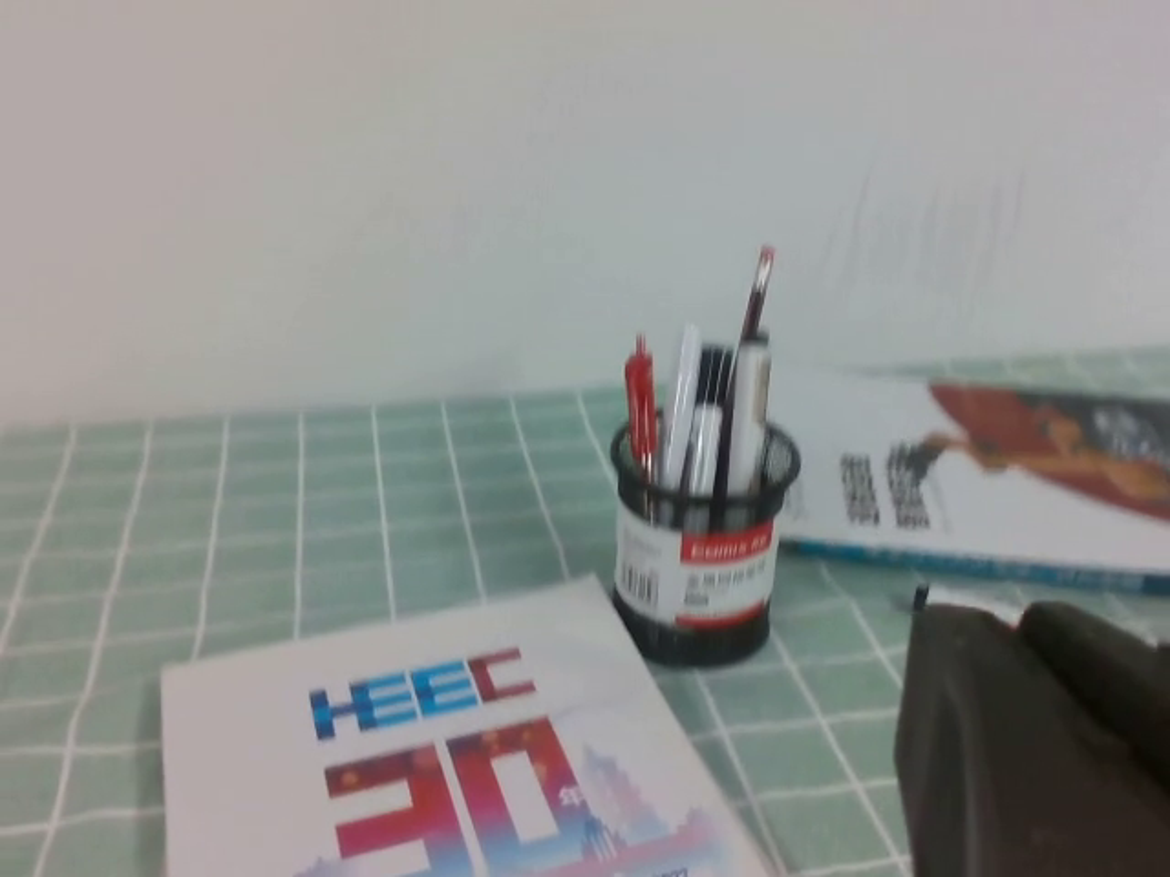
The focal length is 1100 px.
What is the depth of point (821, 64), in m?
0.75
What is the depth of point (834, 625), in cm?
61.6
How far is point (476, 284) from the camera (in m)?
0.78
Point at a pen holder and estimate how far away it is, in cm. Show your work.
Pixel: (697, 556)
Opposite edges: (618, 545), (776, 545)
Span in the image = 776 - 618 = 158 px
Real span ≈ 8.0 cm
Depth = focal length * real span / span in the image = 1100 * 8.0 / 158 = 55.7 cm
